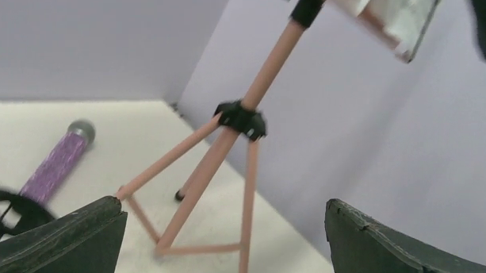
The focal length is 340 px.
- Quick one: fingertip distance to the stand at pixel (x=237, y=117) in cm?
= 25.5
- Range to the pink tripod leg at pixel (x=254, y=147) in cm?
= 40.9
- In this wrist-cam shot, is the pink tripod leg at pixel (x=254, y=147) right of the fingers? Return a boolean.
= true
